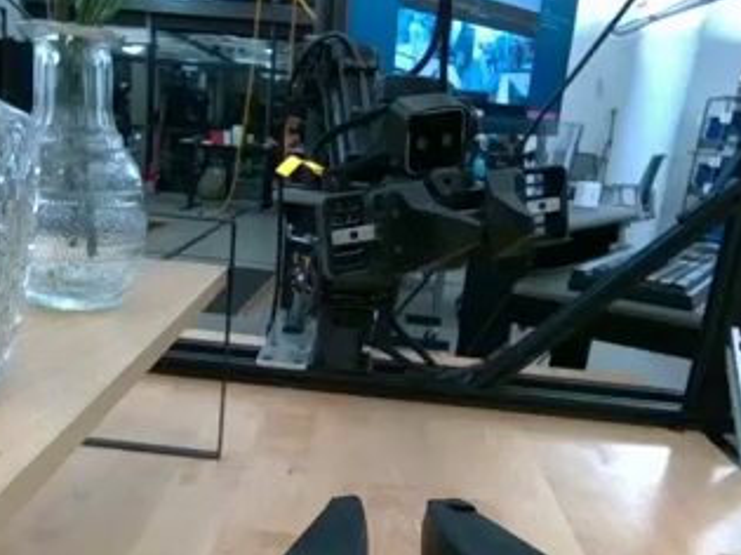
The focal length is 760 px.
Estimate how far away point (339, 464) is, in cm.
61.4
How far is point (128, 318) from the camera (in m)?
0.388
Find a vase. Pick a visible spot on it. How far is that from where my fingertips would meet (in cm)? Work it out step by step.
Where the fingertips would meet: pixel (387, 519), depth ≈ 11.0 cm
Vase: pixel (92, 217), depth ≈ 37.5 cm
Ahead = object depth - fingertip depth = 37.5 - 11.0 = 26.5 cm
Right of the fingertips ≈ -12.0 cm
Down from the fingertips ≈ -10.2 cm
Total distance = √(ahead² + right² + down²) = √(26.5² + (-12.0)² + (-10.2)²) = 30.8 cm
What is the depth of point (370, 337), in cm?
78.4
